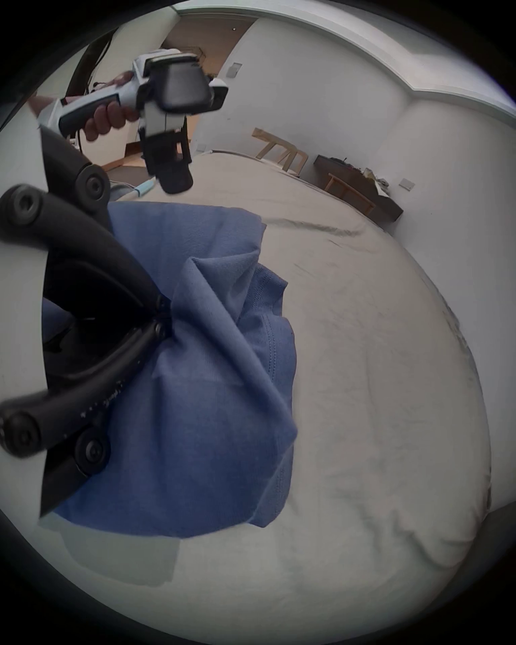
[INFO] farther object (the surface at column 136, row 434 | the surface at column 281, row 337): surface at column 281, row 337
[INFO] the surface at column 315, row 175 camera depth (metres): 1.674
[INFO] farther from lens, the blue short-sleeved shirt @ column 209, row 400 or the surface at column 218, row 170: surface at column 218, row 170
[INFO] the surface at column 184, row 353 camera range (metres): 0.094
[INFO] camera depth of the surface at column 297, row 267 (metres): 0.223
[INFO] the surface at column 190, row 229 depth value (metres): 0.125
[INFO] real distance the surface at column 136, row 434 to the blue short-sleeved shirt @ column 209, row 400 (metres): 0.042
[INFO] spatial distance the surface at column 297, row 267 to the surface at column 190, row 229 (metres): 0.139
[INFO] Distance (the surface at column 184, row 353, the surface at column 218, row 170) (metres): 0.512
